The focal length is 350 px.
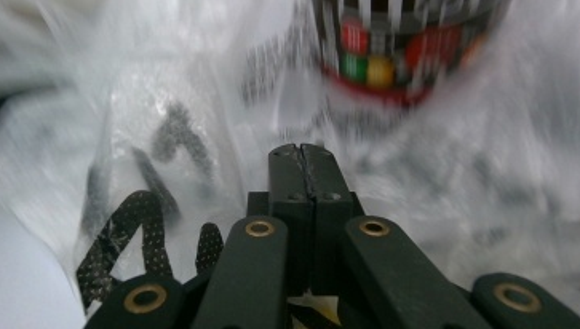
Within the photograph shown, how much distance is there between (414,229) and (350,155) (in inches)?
1.20

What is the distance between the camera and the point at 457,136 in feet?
0.413

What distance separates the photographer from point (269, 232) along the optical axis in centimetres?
7.1

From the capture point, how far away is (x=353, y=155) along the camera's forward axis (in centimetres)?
11.5

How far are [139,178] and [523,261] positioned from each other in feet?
0.410

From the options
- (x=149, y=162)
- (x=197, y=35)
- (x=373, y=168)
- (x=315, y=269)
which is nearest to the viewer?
(x=315, y=269)

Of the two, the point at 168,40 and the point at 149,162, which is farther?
the point at 168,40

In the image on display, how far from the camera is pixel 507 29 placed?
0.429ft

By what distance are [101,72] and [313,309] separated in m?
0.141

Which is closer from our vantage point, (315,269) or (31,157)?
(315,269)

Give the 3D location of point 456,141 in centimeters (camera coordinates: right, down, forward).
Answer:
(5.9, -0.8, 12.6)

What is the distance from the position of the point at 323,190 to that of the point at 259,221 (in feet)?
0.056

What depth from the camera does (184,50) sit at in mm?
161

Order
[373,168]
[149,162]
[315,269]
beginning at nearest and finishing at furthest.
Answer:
[315,269] < [373,168] < [149,162]

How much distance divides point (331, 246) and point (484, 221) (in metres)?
0.065

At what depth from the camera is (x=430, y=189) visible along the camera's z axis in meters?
0.116

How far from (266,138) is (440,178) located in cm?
6.3

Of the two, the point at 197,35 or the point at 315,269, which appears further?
the point at 197,35

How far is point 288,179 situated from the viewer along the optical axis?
0.290 ft

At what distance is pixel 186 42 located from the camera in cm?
16.2

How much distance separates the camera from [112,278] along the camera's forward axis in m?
0.100

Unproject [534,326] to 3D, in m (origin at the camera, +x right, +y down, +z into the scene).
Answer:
(0.037, 0.024, 0.053)

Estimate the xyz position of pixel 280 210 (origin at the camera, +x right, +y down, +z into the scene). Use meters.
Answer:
(-0.002, 0.010, 0.079)
